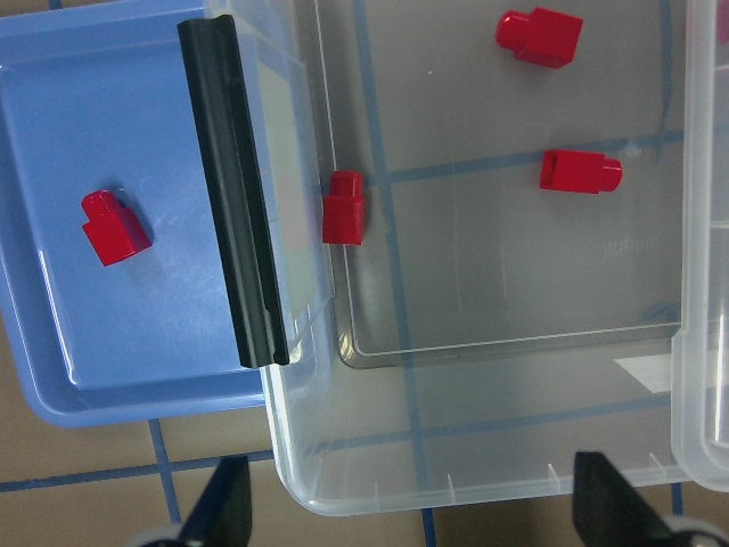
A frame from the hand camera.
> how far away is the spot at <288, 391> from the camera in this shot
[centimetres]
29.5 cm
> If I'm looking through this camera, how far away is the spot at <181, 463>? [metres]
0.489 m
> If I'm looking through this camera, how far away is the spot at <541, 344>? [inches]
18.3 in
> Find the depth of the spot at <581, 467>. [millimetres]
139 mm
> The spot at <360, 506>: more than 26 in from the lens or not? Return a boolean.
False
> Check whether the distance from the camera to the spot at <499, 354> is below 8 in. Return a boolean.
False
